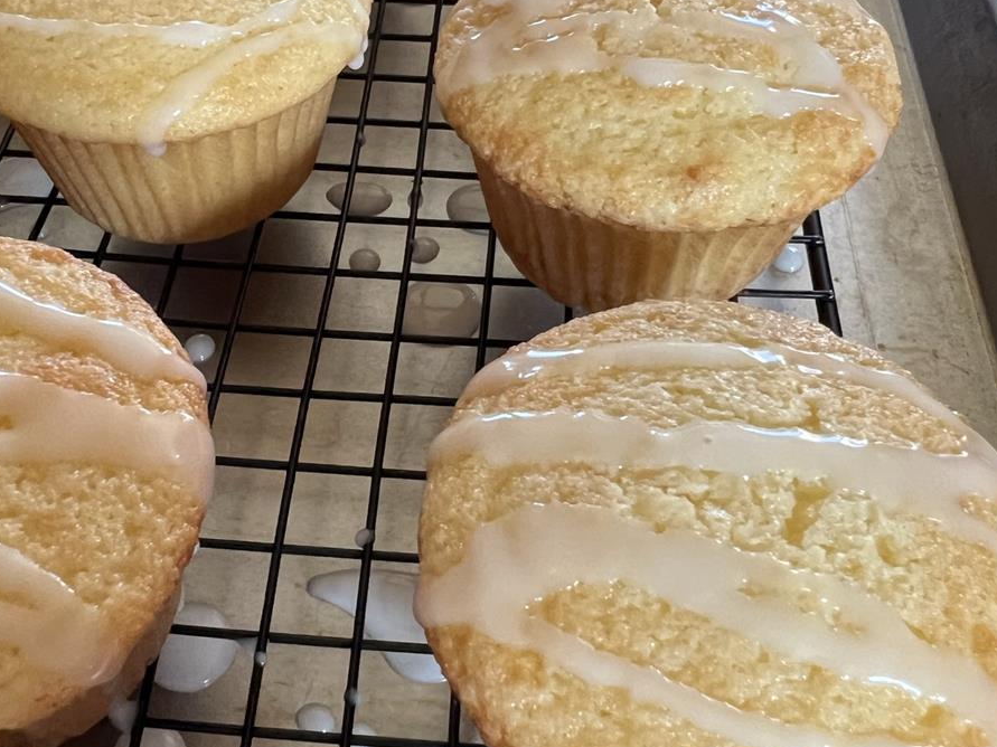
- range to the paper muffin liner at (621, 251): 263 mm
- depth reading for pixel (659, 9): 263 mm
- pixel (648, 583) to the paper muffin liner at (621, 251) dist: 75 mm
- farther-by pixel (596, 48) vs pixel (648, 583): 52 mm
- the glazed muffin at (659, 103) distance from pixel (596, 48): 15 mm
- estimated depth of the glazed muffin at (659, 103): 253 mm
